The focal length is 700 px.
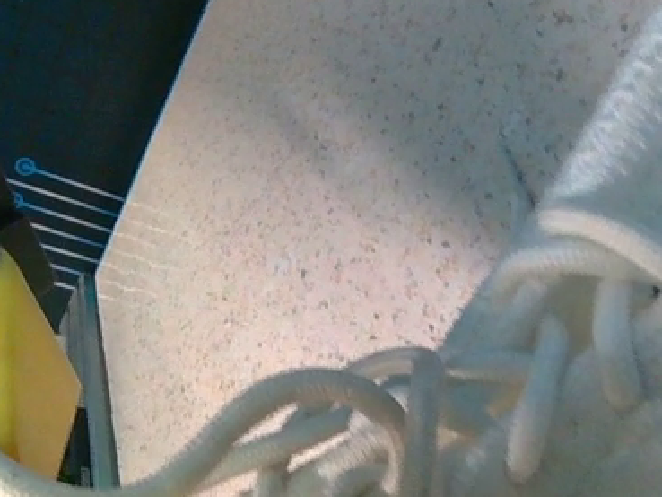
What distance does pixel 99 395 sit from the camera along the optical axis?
0.525 metres

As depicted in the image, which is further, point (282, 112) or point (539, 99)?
point (282, 112)

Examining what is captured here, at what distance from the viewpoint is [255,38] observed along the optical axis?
45.8 centimetres

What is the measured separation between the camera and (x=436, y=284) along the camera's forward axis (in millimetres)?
217

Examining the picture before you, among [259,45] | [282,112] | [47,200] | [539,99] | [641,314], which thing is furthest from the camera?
[47,200]

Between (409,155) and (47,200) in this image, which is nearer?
(409,155)

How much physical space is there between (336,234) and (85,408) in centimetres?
35.2

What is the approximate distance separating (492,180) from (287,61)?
0.693ft

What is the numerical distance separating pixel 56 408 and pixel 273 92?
11.98 inches

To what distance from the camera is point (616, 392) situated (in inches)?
4.04

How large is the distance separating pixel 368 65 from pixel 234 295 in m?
0.130

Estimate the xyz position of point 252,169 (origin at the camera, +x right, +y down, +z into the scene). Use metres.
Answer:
(-0.043, -0.043, 0.389)

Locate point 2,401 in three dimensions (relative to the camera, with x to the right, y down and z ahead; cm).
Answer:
(-4.7, 2.2, 10.0)

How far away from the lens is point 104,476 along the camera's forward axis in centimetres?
44.9

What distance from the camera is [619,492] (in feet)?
0.339

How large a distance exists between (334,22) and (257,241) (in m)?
0.115

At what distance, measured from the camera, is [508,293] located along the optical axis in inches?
4.58

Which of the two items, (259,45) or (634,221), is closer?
(634,221)

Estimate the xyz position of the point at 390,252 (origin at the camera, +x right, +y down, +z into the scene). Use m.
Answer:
(0.020, 0.001, 0.245)

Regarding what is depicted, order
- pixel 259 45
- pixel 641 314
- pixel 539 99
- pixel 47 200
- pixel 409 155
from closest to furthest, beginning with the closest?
pixel 641 314
pixel 539 99
pixel 409 155
pixel 259 45
pixel 47 200

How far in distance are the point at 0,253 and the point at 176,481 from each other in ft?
0.170

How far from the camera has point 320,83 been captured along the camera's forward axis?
1.130 feet

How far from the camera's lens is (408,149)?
0.842ft
